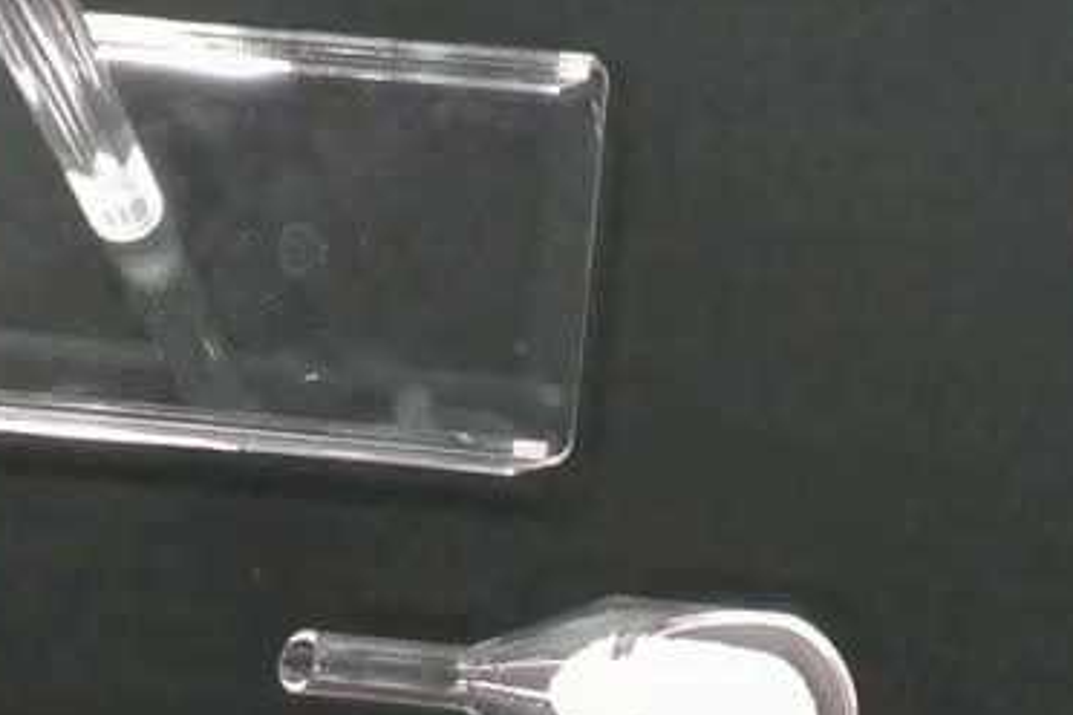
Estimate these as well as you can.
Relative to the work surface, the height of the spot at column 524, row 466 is 0 millimetres.
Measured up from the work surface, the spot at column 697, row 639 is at 17 millimetres.
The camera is 341 millimetres above the work surface.
